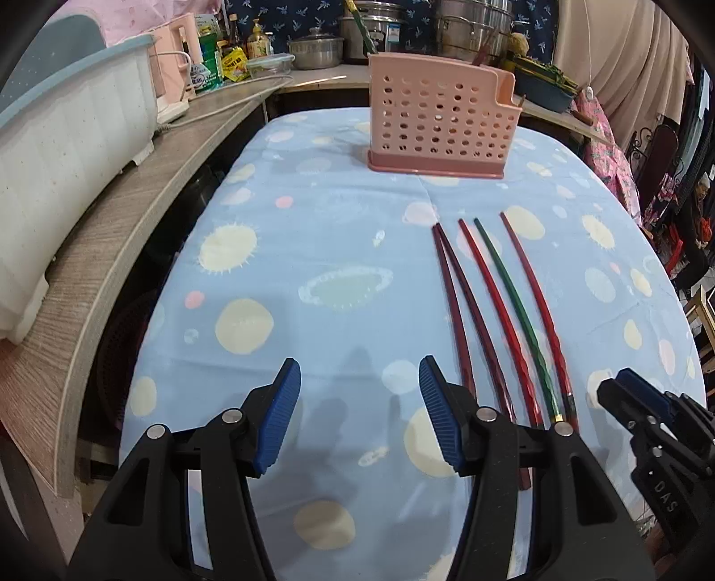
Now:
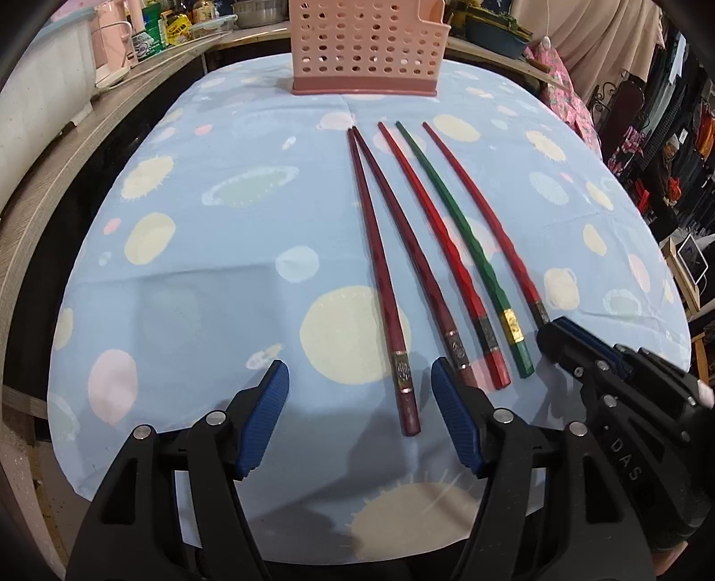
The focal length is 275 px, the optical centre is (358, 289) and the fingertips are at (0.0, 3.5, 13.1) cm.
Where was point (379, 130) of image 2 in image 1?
[460, 229]
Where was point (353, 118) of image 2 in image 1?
[435, 211]
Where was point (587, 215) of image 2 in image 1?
[629, 308]
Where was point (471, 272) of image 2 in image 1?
[535, 384]
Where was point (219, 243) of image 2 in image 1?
[325, 348]
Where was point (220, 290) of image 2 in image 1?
[330, 396]
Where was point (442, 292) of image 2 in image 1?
[512, 405]
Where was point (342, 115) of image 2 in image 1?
[425, 206]
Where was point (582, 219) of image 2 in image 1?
[625, 314]
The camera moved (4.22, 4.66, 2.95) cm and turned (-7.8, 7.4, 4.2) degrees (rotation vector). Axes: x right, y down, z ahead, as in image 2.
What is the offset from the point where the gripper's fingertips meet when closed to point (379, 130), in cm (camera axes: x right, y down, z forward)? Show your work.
Same point in image 1: (460, 229)
Lens distortion: too large to triangulate
Depth ≈ 22.4 cm
Right of the camera ≈ 1.9 cm
Down from the camera ≈ -14.7 cm
From the fingertips = (right, down, depth) − fingertips = (1.9, -14.7, 22.4) − (0.0, 3.5, 13.1) = (1.9, -18.2, 9.3) cm
Between the fingers? no
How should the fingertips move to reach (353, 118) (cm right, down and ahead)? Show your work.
Same point in image 1: (435, 211)
Lens distortion: too large to triangulate
Depth ≈ 23.3 cm
Right of the camera ≈ -0.5 cm
Down from the camera ≈ -16.9 cm
From the fingertips = (right, down, depth) − fingertips = (-0.5, -16.9, 23.3) − (0.0, 3.5, 13.1) = (-0.5, -20.4, 10.2) cm
Between the fingers? no
